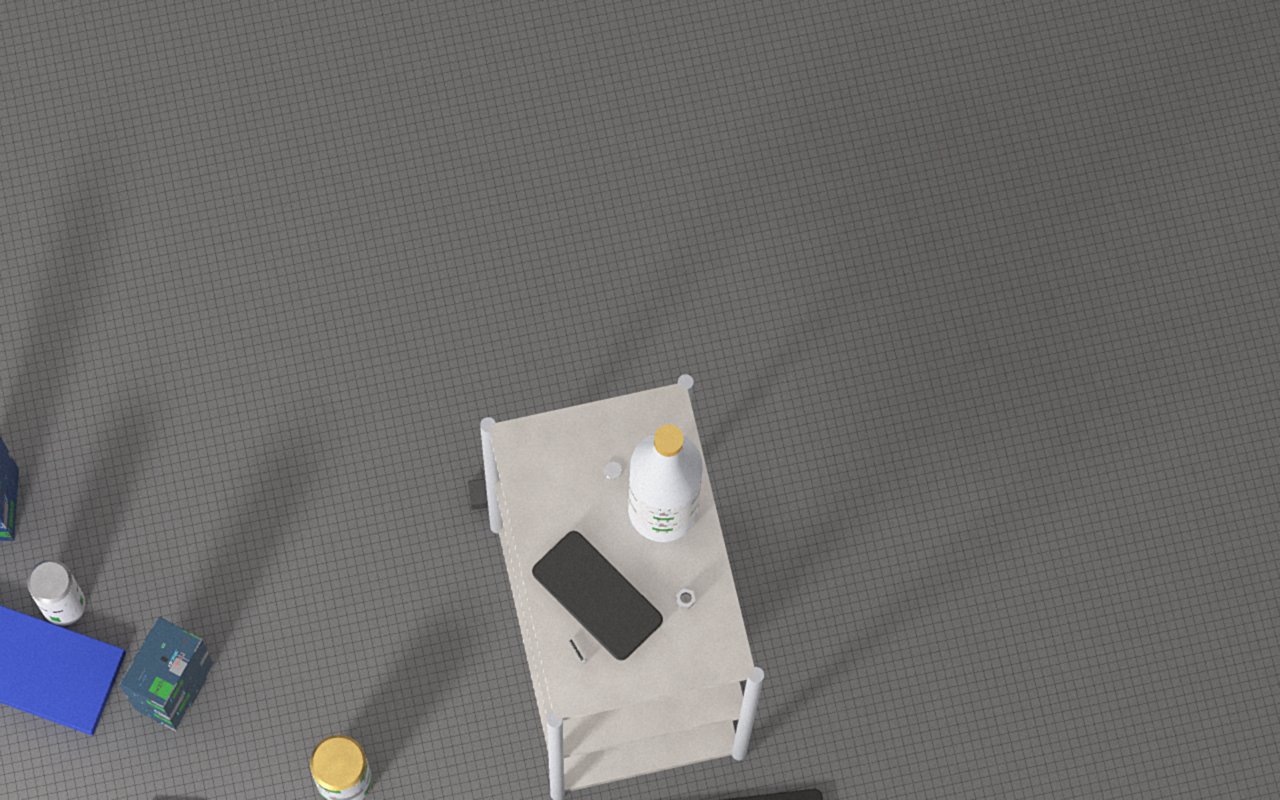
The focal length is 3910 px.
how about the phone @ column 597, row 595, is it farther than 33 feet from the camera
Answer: no
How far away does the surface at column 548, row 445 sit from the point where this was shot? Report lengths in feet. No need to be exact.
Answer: 14
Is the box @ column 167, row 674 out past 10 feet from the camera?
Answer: yes
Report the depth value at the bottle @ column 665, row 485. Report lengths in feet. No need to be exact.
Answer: 13
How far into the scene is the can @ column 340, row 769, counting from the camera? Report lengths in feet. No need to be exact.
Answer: 15
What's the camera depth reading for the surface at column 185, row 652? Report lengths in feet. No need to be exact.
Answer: 15
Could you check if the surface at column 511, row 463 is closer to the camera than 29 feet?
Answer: yes
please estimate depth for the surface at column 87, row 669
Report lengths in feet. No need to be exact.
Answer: 15
